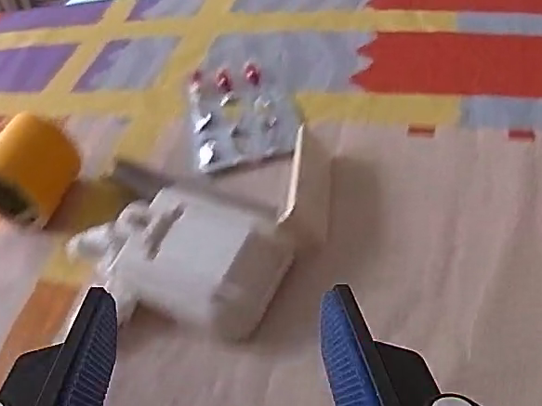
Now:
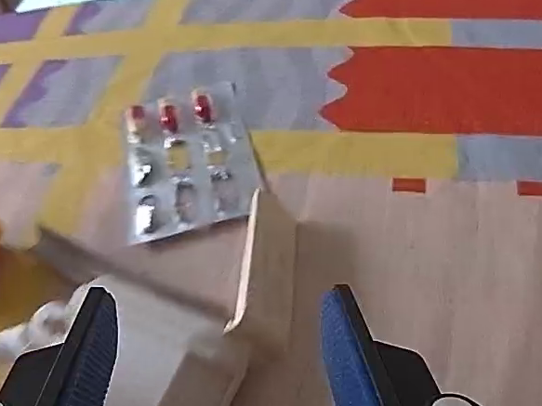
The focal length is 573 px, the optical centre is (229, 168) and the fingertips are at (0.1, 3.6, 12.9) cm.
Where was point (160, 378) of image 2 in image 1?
[225, 256]
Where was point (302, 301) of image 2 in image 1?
[336, 212]
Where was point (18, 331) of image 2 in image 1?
[103, 229]
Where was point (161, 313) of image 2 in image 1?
[223, 215]
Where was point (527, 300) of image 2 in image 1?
[516, 213]
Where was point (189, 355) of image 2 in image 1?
[251, 234]
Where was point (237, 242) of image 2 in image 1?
[285, 168]
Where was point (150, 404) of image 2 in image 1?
[217, 274]
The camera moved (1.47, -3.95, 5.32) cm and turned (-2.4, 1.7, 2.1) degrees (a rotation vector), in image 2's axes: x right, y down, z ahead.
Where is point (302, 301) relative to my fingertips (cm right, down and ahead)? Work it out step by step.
Same point in image 1: (336, 212)
Lens distortion: small
With the camera's turn undone = (336, 212) rotated by (2.4, -1.7, -2.1) degrees = (319, 184)
Shift in y = 184 − 301 = -117 px
Pixels from centre = 184 − 168 = 16 px
Depth = (focal length × move down − pixels from centre × move ahead) / shift = (573 × (-3.95) − 16 × 5.32) / (-117) = (-2263.35 − 85.12) / (-117) = -2348.47 / (-117) = 20.1 cm
Right of the camera = (x − centre x) × depth / focal length = (302 − 229) × 20.1 / 573 = 2.6 cm
Down from the camera = (y − centre y) × depth / focal length = (301 − 168) × 20.1 / 573 = 4.7 cm
Offset = (right, down, depth) − fingertips = (2.6, 4.7, 20.1) − (0.1, 3.6, 12.9) = (2.5, 1.1, 7.2) cm
If I closed now, would that point be between the fingertips? no
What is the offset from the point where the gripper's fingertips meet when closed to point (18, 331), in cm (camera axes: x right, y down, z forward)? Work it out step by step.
Same point in image 1: (103, 229)
Lens distortion: too large to triangulate
Depth by eye ≈ 18.6 cm
Right of the camera ≈ -7.4 cm
Down from the camera ≈ 5.7 cm
Offset = (right, down, depth) − fingertips = (-7.4, 5.7, 18.6) − (0.1, 3.6, 12.9) = (-7.5, 2.1, 5.7) cm
If I closed now, would that point be between the fingertips? no
